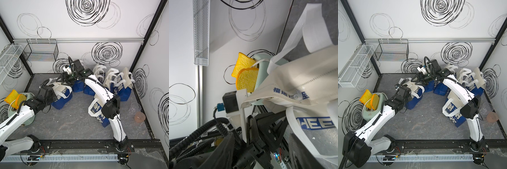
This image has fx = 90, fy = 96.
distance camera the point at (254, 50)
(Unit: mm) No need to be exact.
around 555 millimeters
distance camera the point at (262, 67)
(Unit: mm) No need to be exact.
around 371 millimeters
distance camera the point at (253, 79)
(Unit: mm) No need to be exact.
around 405 millimeters
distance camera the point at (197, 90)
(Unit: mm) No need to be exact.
around 521 millimeters
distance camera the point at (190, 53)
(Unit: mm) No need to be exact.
around 455 millimeters
